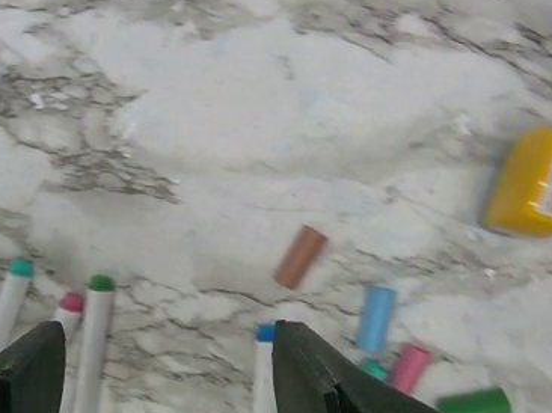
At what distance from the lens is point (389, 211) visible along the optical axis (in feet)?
0.95

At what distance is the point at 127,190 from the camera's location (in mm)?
297

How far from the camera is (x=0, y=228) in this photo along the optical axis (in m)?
0.30

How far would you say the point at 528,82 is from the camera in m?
0.29

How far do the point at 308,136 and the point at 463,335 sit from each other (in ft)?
0.39

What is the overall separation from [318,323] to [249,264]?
0.04 meters

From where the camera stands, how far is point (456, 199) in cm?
28.8

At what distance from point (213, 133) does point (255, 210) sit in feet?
0.14

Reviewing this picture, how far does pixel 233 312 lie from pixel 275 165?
7.5cm

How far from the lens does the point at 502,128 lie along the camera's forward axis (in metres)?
0.29

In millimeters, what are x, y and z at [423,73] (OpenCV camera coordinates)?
(67, -61, 291)

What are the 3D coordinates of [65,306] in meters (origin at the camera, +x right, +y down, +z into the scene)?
(-0.106, 0.050, 0.286)

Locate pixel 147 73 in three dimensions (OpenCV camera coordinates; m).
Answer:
(-0.065, -0.067, 0.298)

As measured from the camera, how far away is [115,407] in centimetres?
29.4

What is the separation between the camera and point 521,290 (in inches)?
11.24

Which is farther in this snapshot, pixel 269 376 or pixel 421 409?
pixel 269 376

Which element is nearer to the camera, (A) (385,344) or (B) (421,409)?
(B) (421,409)

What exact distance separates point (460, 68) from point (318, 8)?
0.07 m

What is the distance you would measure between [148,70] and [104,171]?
5.5cm

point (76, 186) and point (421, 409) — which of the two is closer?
point (421, 409)

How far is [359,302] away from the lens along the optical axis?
0.949 feet
